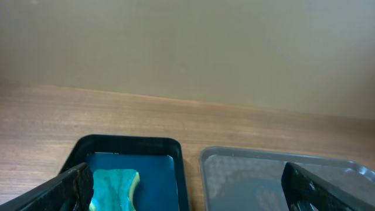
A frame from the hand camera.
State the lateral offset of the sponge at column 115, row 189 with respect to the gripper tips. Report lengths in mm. left by 105mm
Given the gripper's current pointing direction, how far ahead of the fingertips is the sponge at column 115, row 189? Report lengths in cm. around 12.2cm
